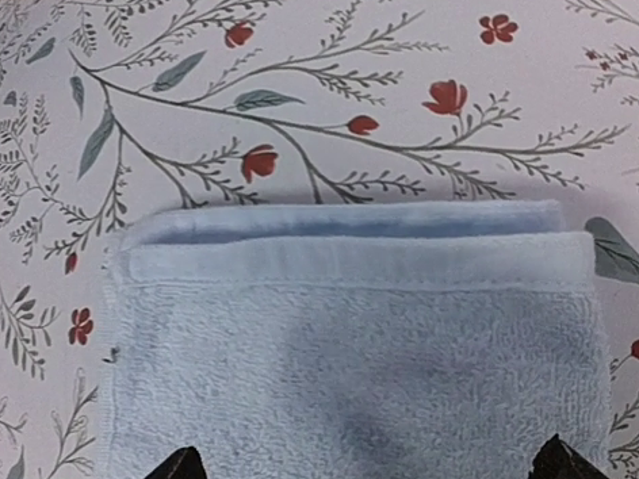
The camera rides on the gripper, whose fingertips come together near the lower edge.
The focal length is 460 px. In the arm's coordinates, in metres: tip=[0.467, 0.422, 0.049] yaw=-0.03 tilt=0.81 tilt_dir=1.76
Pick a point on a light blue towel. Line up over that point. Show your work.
Light blue towel: at (368, 367)
Going straight down, the gripper lands at: (394, 454)
Offset right in the image ≈ -0.007 m
Offset up in the image ≈ 0.026 m
Image right, in the arm's axes = (cos(yaw), sin(yaw)) = (cos(-0.03), sin(-0.03)) = (1.000, -0.030)
Image up, in the arm's axes = (-sin(yaw), cos(yaw)) = (0.030, 1.000)
Move = offset right · image right + offset up · image up = -0.007 · (1.000, -0.030) + 0.026 · (0.030, 1.000) = (-0.006, 0.026) m
New position = tip + move = (0.467, 0.422) + (-0.006, 0.026) = (0.461, 0.448) m
Distance to move = √((-0.006)² + 0.026²) = 0.027 m
Lined up before moving (within 0.02 m)? 0.027 ≥ 0.02, so no
